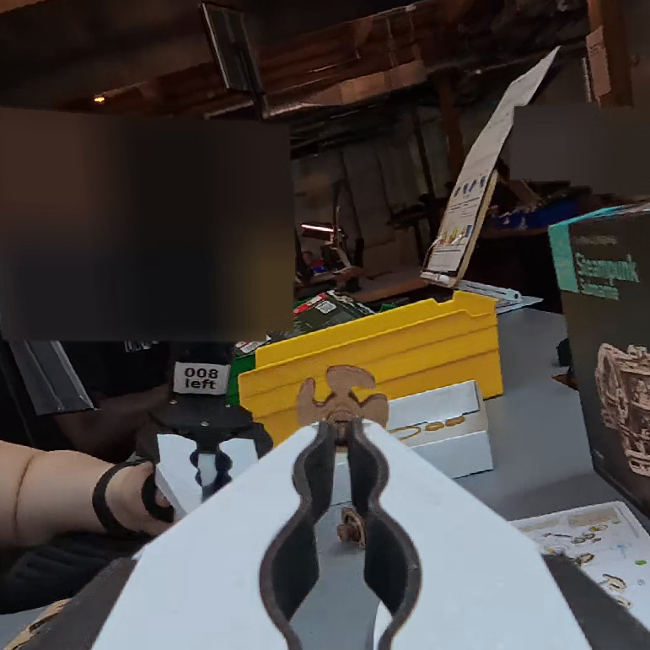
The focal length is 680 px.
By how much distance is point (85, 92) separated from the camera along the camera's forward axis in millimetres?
5403

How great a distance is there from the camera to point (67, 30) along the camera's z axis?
5308 mm

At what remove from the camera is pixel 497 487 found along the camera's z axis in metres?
0.483

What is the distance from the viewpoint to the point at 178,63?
17.793 ft

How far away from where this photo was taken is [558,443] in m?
0.544

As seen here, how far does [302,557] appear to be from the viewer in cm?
10.0

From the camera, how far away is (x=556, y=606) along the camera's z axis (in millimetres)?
79

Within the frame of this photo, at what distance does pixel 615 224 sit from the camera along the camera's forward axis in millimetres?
337

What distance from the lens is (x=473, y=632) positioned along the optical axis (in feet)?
0.248
